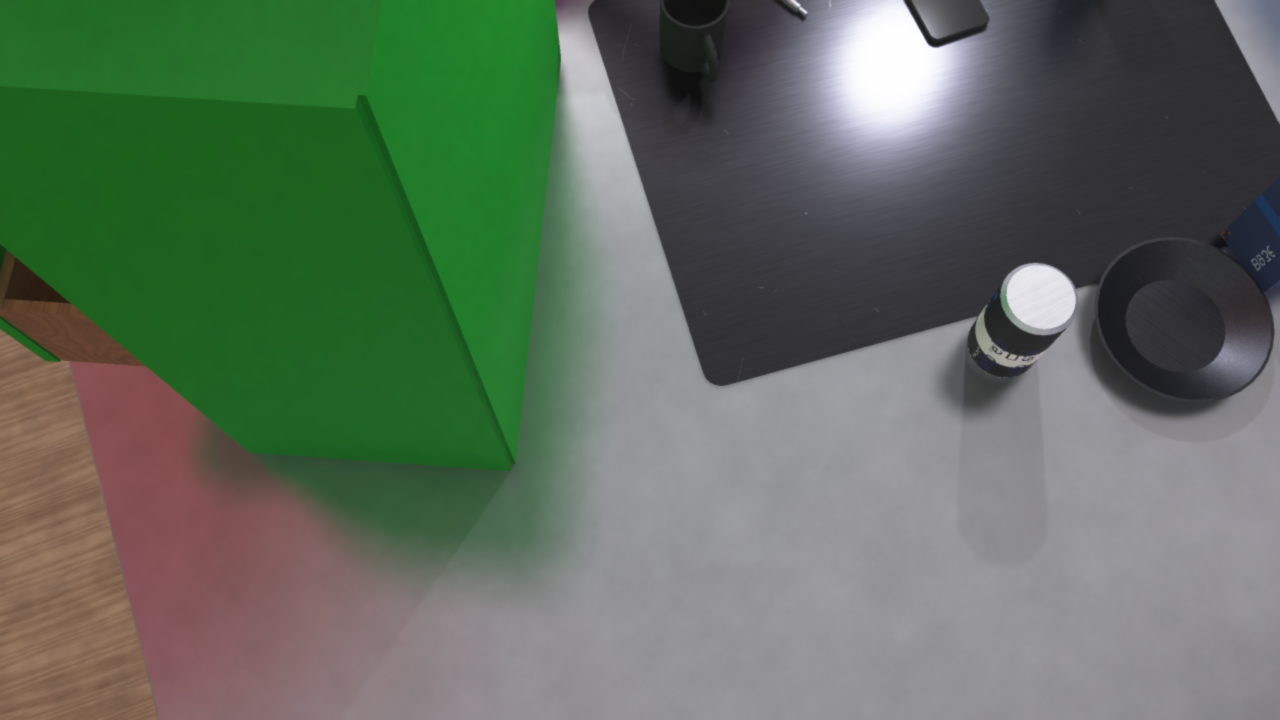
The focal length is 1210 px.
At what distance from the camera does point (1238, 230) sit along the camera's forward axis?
114.9 centimetres

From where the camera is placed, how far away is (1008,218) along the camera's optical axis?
3.888ft

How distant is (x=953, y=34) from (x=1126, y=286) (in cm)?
31.3

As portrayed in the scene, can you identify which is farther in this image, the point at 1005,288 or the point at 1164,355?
the point at 1164,355

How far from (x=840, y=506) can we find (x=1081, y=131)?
46.2cm

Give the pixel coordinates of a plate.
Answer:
(1184, 319)

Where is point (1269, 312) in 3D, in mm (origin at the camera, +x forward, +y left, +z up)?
(1128, -585, 44)

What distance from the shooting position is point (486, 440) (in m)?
1.01

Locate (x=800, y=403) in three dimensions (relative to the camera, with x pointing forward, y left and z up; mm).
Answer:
(1126, -149, -40)

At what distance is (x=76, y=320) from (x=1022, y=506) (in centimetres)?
79.7

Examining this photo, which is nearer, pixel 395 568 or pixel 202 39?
pixel 202 39

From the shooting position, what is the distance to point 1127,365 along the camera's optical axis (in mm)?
1117

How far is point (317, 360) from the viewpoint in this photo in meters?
0.84

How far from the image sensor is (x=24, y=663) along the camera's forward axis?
6.213ft

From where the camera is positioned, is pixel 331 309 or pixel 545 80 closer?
pixel 331 309

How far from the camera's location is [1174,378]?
1124mm

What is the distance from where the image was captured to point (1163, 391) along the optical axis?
3.627ft

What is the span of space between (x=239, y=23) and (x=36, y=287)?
0.47 meters
